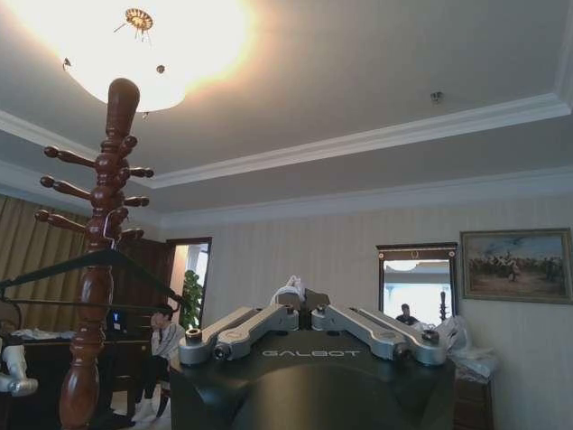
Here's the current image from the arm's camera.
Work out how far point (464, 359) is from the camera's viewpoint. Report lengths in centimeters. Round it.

Approx. 261 cm.

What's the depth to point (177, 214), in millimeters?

Approx. 5483 mm.

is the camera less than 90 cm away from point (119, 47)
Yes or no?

No.

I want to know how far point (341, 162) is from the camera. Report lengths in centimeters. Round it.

Approx. 318 cm.

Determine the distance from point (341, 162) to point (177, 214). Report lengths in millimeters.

Approx. 3212 mm.

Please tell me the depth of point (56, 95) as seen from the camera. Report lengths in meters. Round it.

Approx. 2.65 m.

